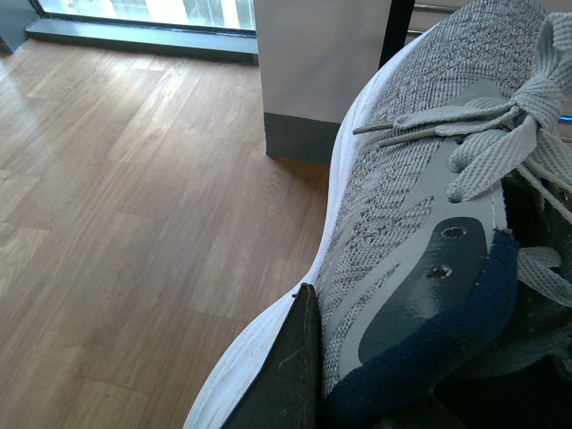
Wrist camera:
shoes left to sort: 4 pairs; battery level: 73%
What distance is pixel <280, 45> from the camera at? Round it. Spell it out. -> sixty centimetres
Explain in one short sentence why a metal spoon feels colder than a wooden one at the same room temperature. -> Metal conducts heat away from your hand faster than wood does.
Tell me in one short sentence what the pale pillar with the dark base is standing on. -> The pillar is standing on the wood-look floor.
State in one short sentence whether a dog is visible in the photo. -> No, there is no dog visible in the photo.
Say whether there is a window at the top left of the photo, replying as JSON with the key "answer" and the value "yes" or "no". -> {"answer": "yes"}
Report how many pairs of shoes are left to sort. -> 4 pairs
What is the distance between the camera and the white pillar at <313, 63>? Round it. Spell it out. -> sixty-one centimetres
